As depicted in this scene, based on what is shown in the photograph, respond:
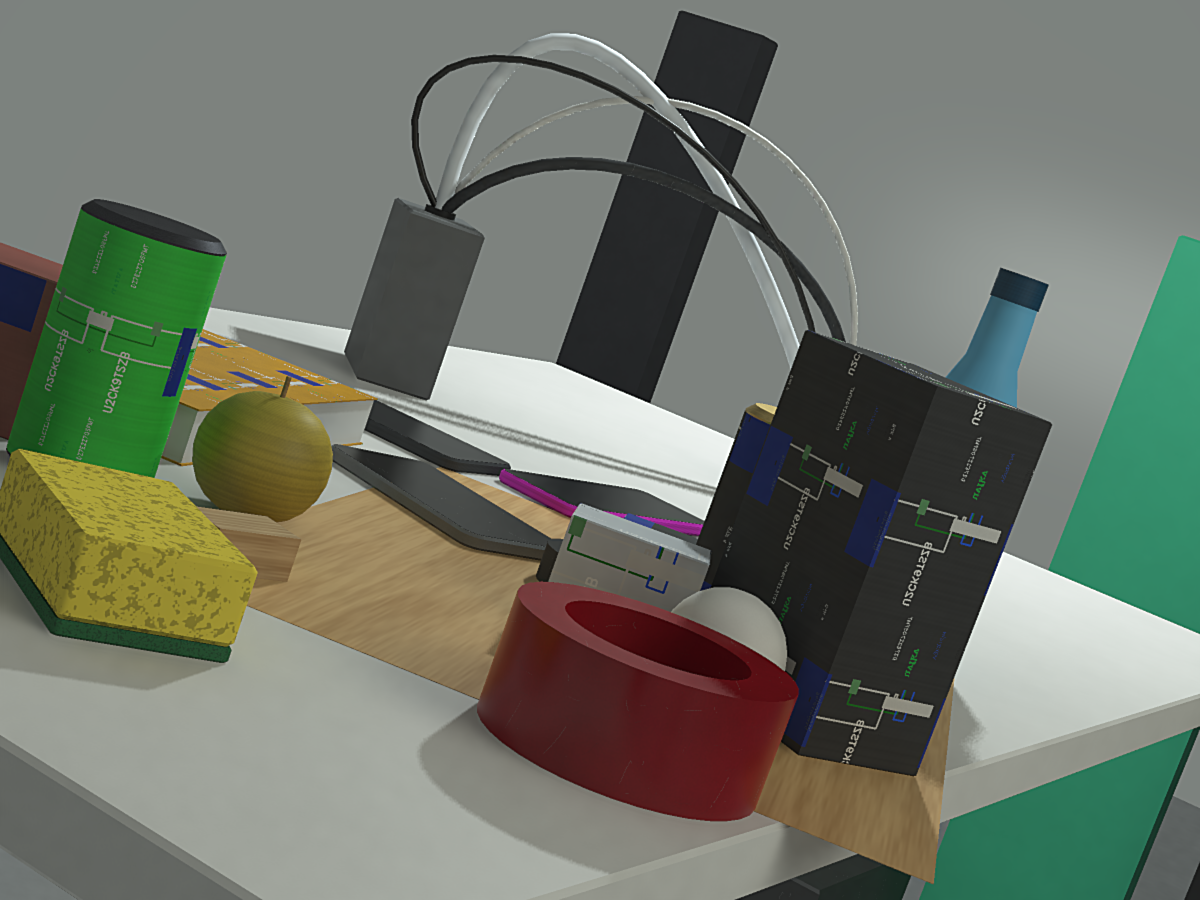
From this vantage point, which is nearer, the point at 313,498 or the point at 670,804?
the point at 670,804

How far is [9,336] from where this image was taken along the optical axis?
2.995 feet

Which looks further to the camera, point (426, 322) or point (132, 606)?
point (426, 322)

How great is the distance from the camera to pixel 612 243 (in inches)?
153.73

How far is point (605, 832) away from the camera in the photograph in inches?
26.50

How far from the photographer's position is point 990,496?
864mm

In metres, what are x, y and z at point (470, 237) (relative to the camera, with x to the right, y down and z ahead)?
(-0.096, -0.157, 1.469)

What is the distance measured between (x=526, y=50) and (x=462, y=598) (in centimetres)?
71.5

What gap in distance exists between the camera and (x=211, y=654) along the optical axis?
70.3 cm

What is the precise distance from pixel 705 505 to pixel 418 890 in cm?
90.9

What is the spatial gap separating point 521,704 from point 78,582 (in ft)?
0.540

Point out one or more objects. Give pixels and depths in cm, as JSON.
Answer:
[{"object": "phone", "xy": [430, 442], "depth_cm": 126.3}, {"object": "can", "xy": [118, 339], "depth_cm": 85.5}]

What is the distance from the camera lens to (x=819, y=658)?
0.859m

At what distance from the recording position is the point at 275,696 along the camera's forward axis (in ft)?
2.271

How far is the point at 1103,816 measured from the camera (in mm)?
2992

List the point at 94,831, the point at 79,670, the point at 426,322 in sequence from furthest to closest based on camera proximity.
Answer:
the point at 426,322, the point at 79,670, the point at 94,831

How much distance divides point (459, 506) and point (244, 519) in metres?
0.261

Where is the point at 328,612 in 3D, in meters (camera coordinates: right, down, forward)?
(-0.112, 0.067, 0.821)
